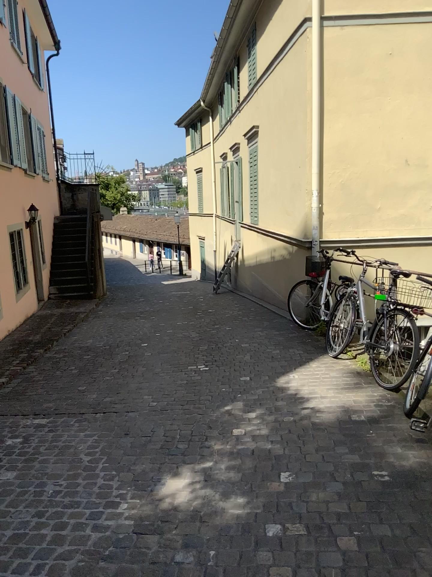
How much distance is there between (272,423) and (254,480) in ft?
2.66

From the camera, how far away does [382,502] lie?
8.00ft

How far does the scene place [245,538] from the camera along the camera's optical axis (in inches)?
87.3

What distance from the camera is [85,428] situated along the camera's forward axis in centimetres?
366

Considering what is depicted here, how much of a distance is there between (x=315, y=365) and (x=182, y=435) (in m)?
2.02

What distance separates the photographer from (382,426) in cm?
335

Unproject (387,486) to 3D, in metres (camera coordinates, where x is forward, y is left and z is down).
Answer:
(2.58, -0.92, 1.08)

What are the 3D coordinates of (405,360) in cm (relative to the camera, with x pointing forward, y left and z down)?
(441, -173, 68)

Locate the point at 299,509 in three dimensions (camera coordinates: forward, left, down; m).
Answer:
(2.42, -0.42, 1.12)

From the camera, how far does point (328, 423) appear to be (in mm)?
3445

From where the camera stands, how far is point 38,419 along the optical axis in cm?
392

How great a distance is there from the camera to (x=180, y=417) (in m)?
3.77

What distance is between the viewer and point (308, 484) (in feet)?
8.69

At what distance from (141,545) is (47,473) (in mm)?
1026

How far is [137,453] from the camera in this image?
3166mm

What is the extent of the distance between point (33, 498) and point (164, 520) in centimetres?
81
